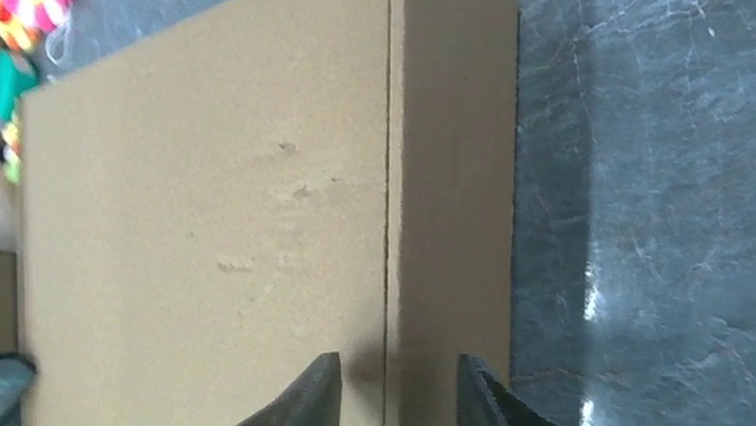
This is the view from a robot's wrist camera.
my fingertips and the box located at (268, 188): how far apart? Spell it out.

three inches

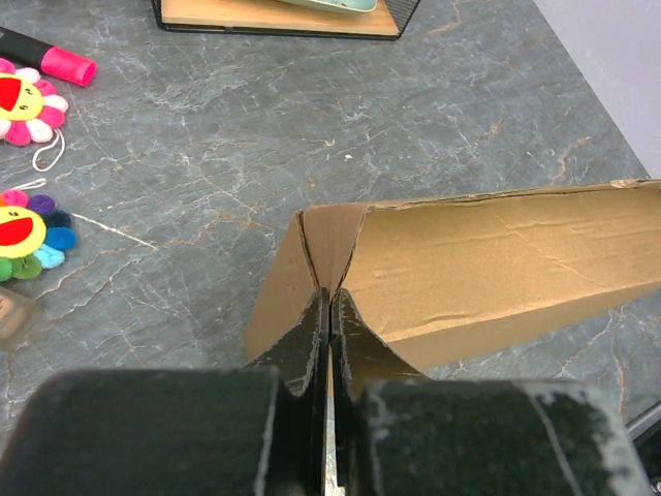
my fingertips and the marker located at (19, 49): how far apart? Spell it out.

fourteen inches

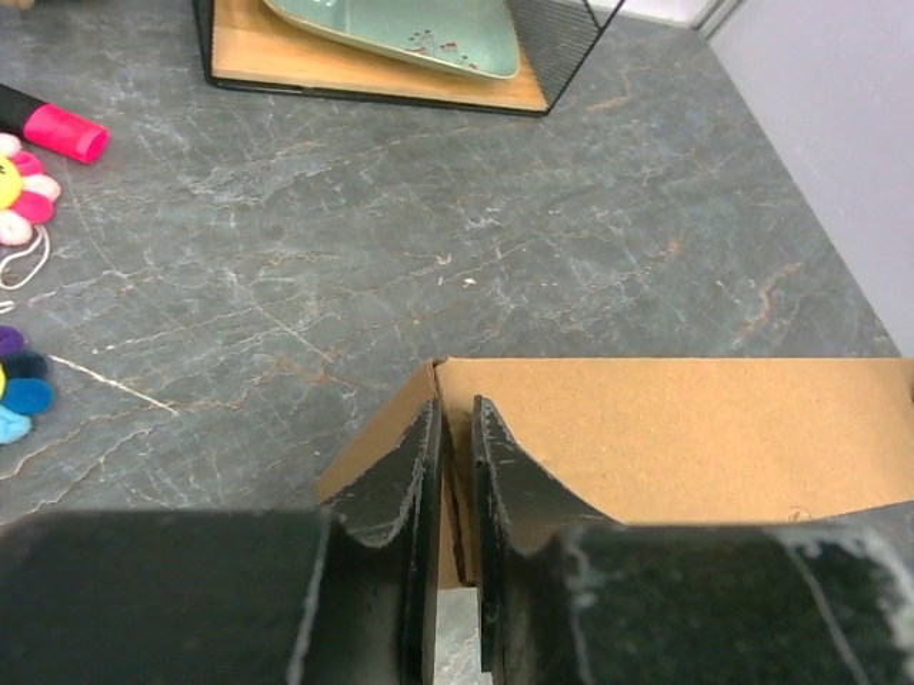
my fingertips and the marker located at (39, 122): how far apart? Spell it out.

thirteen inches

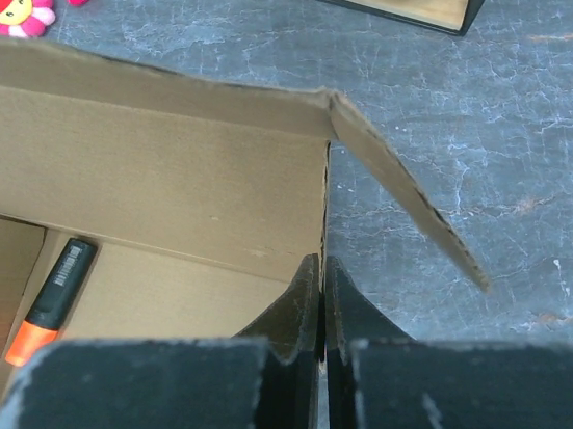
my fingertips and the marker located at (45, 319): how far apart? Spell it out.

eleven inches

